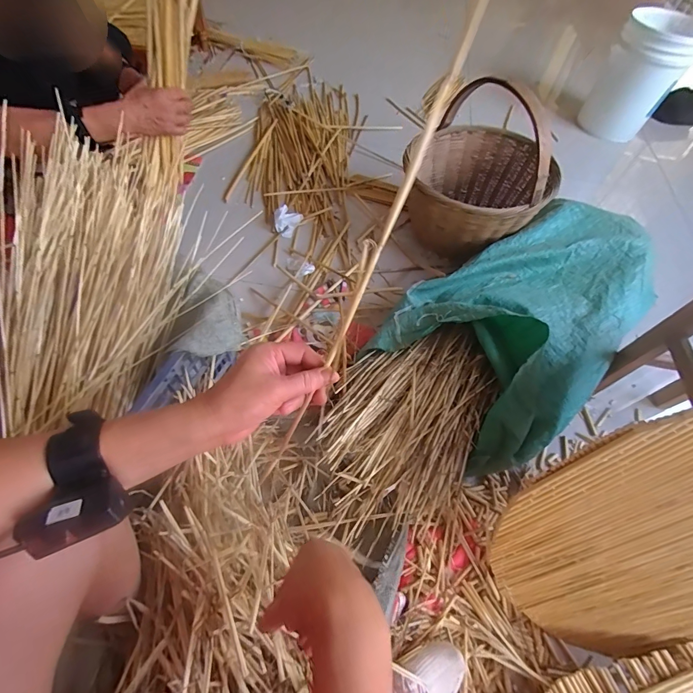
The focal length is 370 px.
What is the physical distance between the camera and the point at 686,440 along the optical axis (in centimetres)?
40.7

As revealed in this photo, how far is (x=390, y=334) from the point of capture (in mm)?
855

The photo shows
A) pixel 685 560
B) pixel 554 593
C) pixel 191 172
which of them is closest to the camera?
pixel 685 560

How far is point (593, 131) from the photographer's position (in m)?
1.740

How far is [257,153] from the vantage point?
53.81 inches

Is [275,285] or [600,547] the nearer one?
[600,547]

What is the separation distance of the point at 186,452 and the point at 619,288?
1014 millimetres

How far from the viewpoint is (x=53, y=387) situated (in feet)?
2.007

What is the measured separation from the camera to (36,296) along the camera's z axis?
0.603 m

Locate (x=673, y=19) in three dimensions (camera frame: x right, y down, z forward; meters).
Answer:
(1.311, -1.311, 1.476)

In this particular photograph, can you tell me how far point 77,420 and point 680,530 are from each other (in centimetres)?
69.6

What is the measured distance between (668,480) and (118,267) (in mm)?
860

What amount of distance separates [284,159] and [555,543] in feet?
4.485

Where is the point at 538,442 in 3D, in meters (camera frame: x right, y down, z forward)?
(0.380, 0.190, 0.728)

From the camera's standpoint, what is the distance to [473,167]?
1219mm

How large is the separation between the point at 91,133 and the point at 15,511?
29.03 inches

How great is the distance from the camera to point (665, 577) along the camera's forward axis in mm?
528

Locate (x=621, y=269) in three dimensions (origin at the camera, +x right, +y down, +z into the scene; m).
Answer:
(0.691, -0.194, 0.924)

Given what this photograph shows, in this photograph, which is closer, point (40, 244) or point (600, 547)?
point (600, 547)

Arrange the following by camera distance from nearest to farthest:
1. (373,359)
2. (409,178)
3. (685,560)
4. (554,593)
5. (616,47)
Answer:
(409,178) < (685,560) < (554,593) < (373,359) < (616,47)

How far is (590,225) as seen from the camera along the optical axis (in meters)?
1.010

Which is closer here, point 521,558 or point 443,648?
point 521,558

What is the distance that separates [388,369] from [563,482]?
0.404 m
